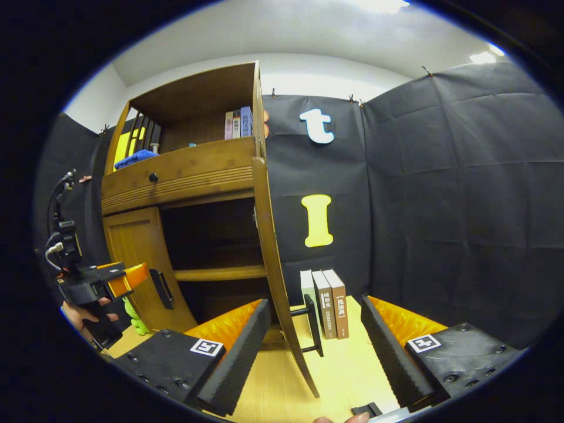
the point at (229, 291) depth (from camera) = 31.5 inches
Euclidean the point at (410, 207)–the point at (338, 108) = 34.5 inches
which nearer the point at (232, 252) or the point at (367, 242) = the point at (232, 252)
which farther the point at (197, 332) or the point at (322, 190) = the point at (322, 190)
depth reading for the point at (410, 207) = 30.8 inches
